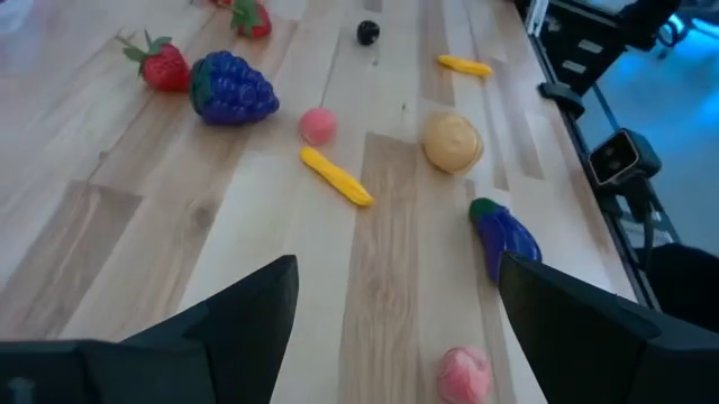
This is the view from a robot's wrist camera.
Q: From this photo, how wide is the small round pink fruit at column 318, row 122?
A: 0.027 m
